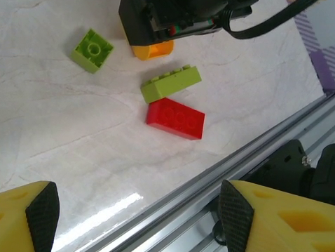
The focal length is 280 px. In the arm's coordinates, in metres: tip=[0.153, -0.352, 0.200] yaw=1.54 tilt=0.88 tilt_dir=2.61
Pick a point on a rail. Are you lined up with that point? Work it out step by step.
Rail: at (197, 182)
Spot straight below the gripper: (36, 182)
Offset right in the image ≈ 0.182 m
Offset up in the image ≈ -0.003 m
Image right, in the arm's axes = (cos(yaw), sin(yaw)) = (cos(1.54), sin(1.54)) = (0.031, 1.000)
Image up, in the arm's axes = (-sin(yaw), cos(yaw)) = (-1.000, 0.031)
Move = offset right × image right + offset up × image up = 0.182 × (0.031, 1.000) + (-0.003) × (-1.000, 0.031) = (0.009, 0.182) m
Goal = tip + move = (0.153, -0.352) + (0.009, 0.182) = (0.162, -0.170) m
Distance to move = √(0.009² + 0.182²) = 0.182 m
Lined up (within 0.02 m)? 0.182 ≥ 0.02, so no
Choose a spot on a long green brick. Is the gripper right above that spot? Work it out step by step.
Long green brick: at (170, 83)
Spot straight below the gripper: (36, 182)
Offset right in the image ≈ 0.123 m
Offset up in the image ≈ 0.100 m
Image right, in the arm's axes = (cos(yaw), sin(yaw)) = (cos(1.54), sin(1.54)) = (0.031, 1.000)
Image up, in the arm's axes = (-sin(yaw), cos(yaw)) = (-1.000, 0.031)
Move = offset right × image right + offset up × image up = 0.123 × (0.031, 1.000) + 0.100 × (-1.000, 0.031) = (-0.096, 0.126) m
Goal = tip + move = (0.153, -0.352) + (-0.096, 0.126) = (0.057, -0.226) m
Distance to move = √((-0.096)² + 0.126²) = 0.158 m
Lined up (within 0.02 m)? 0.158 ≥ 0.02, so no
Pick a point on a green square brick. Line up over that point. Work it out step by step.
Green square brick: at (92, 50)
Spot straight below the gripper: (36, 182)
Offset right in the image ≈ 0.040 m
Offset up in the image ≈ 0.128 m
Image right, in the arm's axes = (cos(yaw), sin(yaw)) = (cos(1.54), sin(1.54)) = (0.031, 1.000)
Image up, in the arm's axes = (-sin(yaw), cos(yaw)) = (-1.000, 0.031)
Move = offset right × image right + offset up × image up = 0.040 × (0.031, 1.000) + 0.128 × (-1.000, 0.031) = (-0.127, 0.044) m
Goal = tip + move = (0.153, -0.352) + (-0.127, 0.044) = (0.026, -0.308) m
Distance to move = √((-0.127)² + 0.044²) = 0.134 m
Lined up before the move (within 0.02 m)? 0.134 ≥ 0.02, so no
